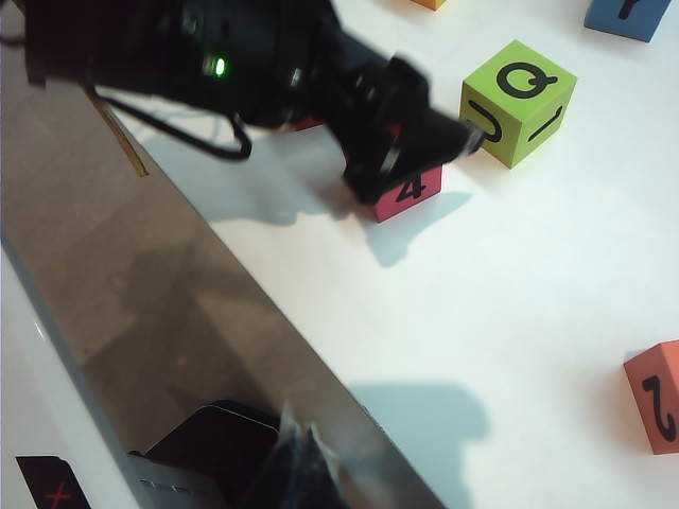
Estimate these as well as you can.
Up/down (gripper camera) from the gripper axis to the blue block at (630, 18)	up
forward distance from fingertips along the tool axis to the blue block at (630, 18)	34.3 cm
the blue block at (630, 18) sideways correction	right 21.6 cm
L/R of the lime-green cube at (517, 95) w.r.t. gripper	right
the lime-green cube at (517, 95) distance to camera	30.9 cm
